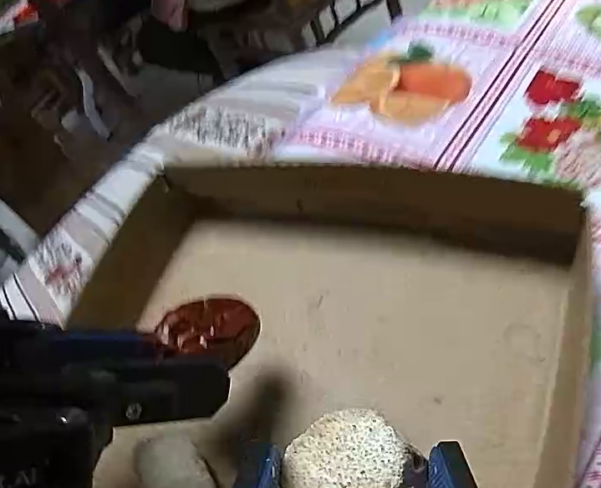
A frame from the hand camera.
Please compute the straight-line distance between the surface at (571,101) and the surface at (489,315). A rough figure will do. Write numbers in words.

Fifteen centimetres.

does the surface at (152,199) sit closer to the lens than the surface at (247,123) does
True or false?

True.

Out of the surface at (180,413) and the surface at (571,101), which one is the farther away?

The surface at (571,101).

Which is nearest the camera out of the surface at (489,315) and the surface at (525,159)?

The surface at (489,315).

Depth estimate for the surface at (566,76), please. A rough figure will do. Write numbers in words.

Twenty-seven centimetres.

